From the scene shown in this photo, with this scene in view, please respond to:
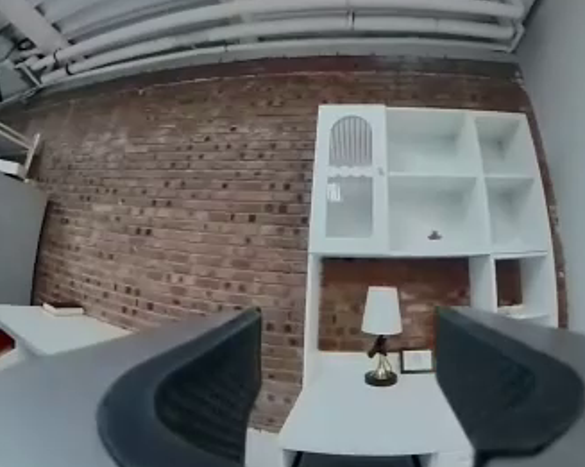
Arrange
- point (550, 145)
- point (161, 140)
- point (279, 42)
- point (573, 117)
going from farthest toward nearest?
point (161, 140), point (279, 42), point (550, 145), point (573, 117)

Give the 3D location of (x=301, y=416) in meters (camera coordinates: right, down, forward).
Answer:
(0.007, 0.553, 0.780)

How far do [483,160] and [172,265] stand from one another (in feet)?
5.82

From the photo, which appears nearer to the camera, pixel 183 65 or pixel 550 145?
pixel 550 145

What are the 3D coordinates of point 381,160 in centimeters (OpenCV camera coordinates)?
(35.5, -29.0, 101.2)

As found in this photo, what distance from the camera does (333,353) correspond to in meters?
1.19

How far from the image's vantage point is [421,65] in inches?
53.43

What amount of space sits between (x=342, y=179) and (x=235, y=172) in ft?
2.38

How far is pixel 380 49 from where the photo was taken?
4.638 feet

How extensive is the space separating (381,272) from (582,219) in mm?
1072

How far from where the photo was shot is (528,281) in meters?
0.95

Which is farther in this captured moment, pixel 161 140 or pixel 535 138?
pixel 161 140

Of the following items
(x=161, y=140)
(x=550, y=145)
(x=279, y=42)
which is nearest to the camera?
(x=550, y=145)

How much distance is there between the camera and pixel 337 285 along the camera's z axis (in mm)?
1306

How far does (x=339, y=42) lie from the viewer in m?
1.35

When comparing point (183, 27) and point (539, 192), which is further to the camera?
point (183, 27)

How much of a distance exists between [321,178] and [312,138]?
1.618 feet

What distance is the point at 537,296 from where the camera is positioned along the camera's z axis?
882 mm

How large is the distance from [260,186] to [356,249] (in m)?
0.71

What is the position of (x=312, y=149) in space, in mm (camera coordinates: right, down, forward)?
(100, -459, 1437)

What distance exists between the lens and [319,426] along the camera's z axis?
2.333 ft

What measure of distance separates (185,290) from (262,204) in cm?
62.8

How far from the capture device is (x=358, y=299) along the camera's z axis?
127.3cm
